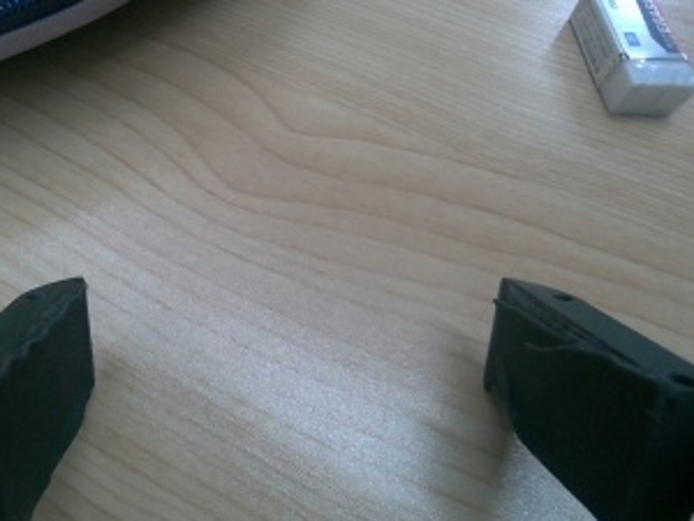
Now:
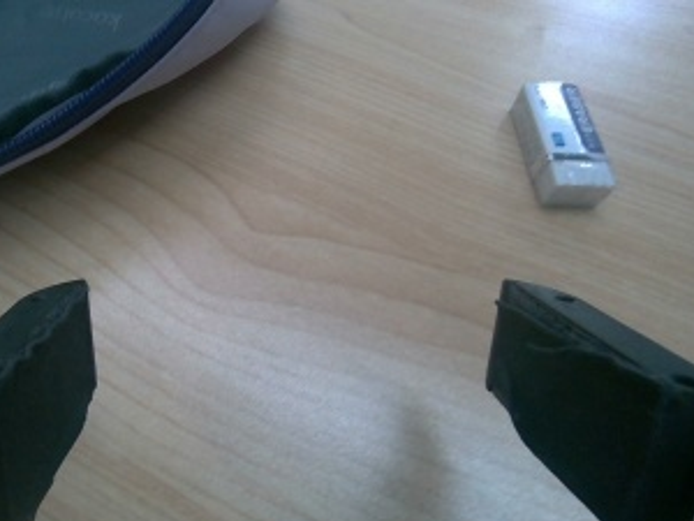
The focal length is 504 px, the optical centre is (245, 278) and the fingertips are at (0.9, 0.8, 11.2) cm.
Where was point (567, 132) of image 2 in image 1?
[641, 32]
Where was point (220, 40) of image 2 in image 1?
out of view
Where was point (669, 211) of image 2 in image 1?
out of view
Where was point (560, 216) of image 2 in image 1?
[631, 124]
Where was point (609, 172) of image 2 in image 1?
[691, 72]
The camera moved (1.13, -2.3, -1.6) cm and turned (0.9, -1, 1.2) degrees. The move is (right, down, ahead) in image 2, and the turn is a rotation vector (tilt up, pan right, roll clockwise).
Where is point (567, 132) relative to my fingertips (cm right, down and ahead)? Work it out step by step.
In image 1: (641, 32)
Lens distortion: small
Without the rotation = (641, 32) rotated by (-0.9, 1, -1.2) degrees = (647, 30)
Shift in y = 30 − 132 = -102 px
Pixels from centre = 30 − 278 = -248 px
Depth = (focal length × move down − pixels from centre × move ahead) ÷ shift = (504 × (-2.3) − (-248) × (-1.6)) ÷ (-102) = (-1159.2 − 396.8) ÷ (-102) = -1556 ÷ (-102) = 15.3 cm
Right of the camera = (x − centre x) × depth ÷ focal length = (567 − 245) × 15.3 ÷ 504 = 9.8 cm
Down from the camera = (y − centre y) × depth ÷ focal length = (132 − 278) × 15.3 ÷ 504 = -4.4 cm
Offset = (right, down, depth) − fingertips = (9.8, -4.4, 15.3) − (0.9, 0.8, 11.2) = (8.9, -5.2, 4.1) cm
Between the fingers? no
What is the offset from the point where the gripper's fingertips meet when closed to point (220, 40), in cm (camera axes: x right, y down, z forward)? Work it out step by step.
In image 1: out of view, so can't triangulate
Depth ≈ 16.4 cm
Right of the camera = (x − centre x) × depth ÷ focal length = (220 − 245) × 16.4 ÷ 504 = -0.8 cm
Down from the camera = (y − centre y) × depth ÷ focal length = (40 − 278) × 16.4 ÷ 504 = -7.7 cm
Offset = (right, down, depth) − fingertips = (-0.8, -7.7, 16.4) − (0.9, 0.8, 11.2) = (-1.7, -8.5, 5.2) cm
Between the fingers? no
